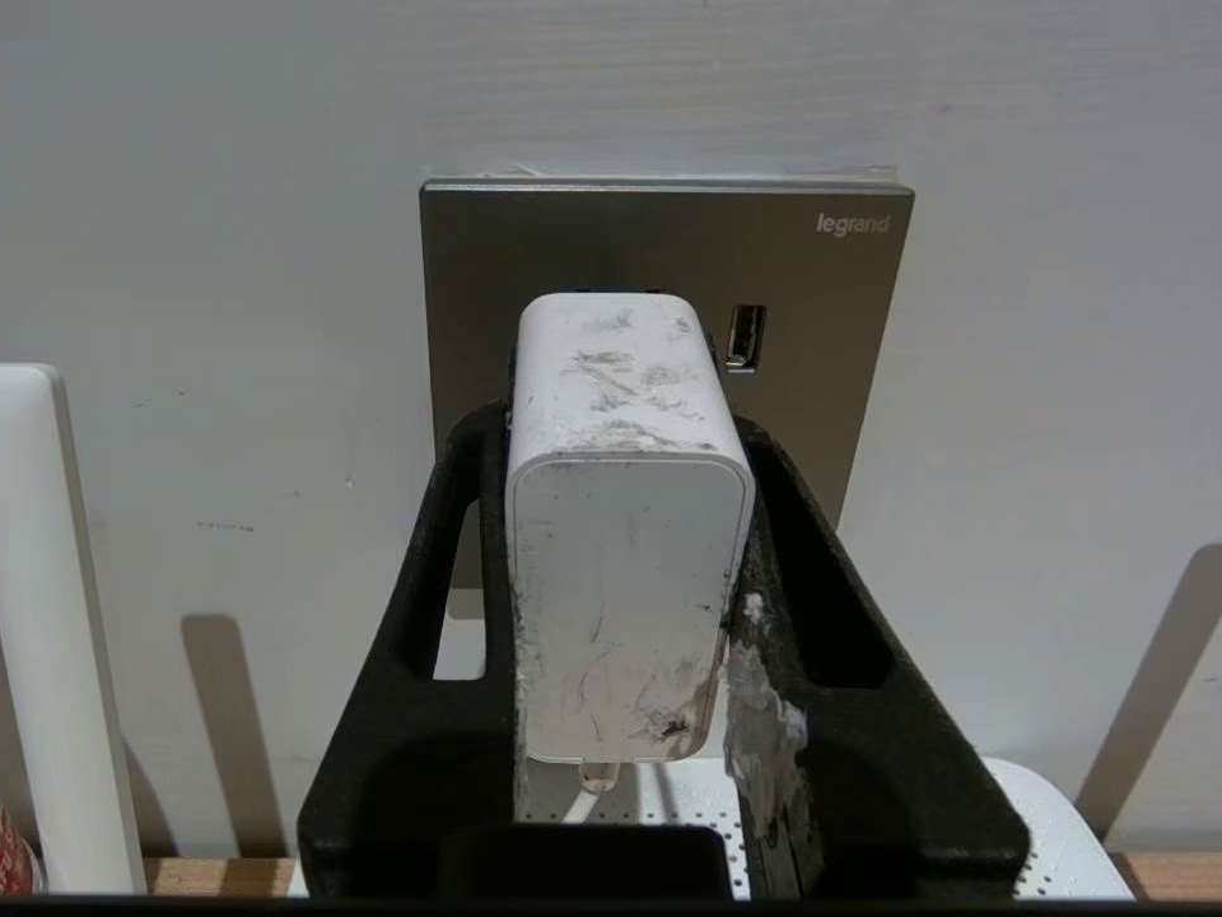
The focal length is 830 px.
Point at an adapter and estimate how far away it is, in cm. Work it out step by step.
Location: (629, 535)
Edges: (505, 528), (750, 528)
Size in the image = 750 - 505 = 245 px
Real size: about 2.9 cm
Distance = focal length * real size / size in the image = 830 * 2.9 / 245 = 9.8 cm
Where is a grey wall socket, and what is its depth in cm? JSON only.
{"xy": [819, 294], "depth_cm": 15.6}
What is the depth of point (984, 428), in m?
0.177
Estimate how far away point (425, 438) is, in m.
0.178
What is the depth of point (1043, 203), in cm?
15.6
